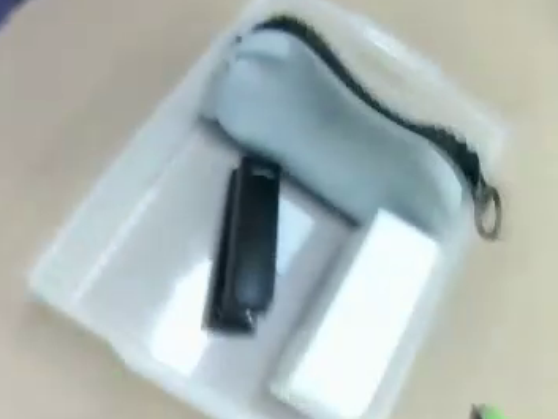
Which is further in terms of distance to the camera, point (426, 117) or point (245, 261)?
point (426, 117)

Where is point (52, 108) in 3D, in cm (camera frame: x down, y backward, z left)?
(-7.7, -39.9, 16.6)

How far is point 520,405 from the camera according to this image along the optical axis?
1.415 ft

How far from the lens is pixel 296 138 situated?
398 mm

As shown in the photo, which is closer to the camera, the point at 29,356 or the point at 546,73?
the point at 29,356

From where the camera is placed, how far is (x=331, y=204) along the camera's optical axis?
43.5 centimetres

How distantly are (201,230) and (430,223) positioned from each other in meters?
0.16

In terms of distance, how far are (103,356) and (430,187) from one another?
242mm

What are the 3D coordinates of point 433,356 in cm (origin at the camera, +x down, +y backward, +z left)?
(11.2, -42.2, -12.0)

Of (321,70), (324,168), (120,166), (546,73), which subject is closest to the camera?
(120,166)

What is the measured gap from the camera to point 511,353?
44.5cm

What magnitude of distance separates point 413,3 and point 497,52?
0.343 ft

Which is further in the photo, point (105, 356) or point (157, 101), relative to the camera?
point (157, 101)

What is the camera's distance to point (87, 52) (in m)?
0.42

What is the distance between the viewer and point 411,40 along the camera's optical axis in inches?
20.91

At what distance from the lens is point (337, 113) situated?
1.228 ft

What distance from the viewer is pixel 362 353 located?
32.6 centimetres

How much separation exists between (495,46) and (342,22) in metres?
0.24

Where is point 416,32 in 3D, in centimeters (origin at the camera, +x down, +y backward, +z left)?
(-17.6, -53.8, -13.5)

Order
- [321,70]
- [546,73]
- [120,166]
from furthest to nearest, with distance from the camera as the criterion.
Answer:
[546,73]
[321,70]
[120,166]

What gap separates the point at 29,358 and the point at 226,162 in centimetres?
19.8

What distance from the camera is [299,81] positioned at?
1.228 feet

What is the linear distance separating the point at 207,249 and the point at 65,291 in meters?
0.10
